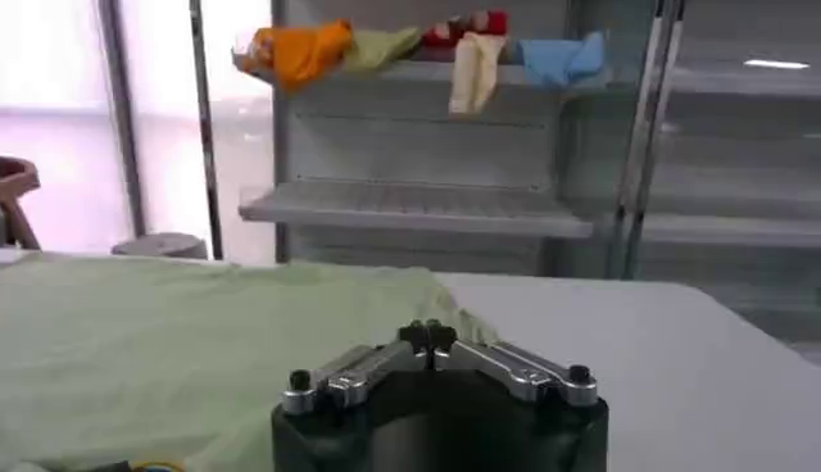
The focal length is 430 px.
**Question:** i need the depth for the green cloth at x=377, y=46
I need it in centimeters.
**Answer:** roughly 92.9 cm

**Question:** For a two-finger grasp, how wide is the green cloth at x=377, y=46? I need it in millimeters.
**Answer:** roughly 81 mm

